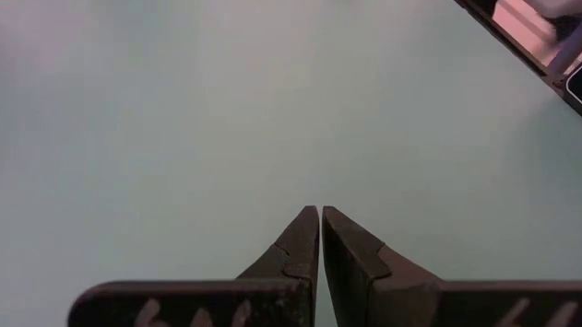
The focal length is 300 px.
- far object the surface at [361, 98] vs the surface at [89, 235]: The surface at [361, 98]
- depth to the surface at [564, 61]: 7.8 inches
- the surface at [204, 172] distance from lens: 5.9 inches
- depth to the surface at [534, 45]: 8.6 inches
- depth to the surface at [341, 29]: 9.2 inches
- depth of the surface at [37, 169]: 5.8 inches
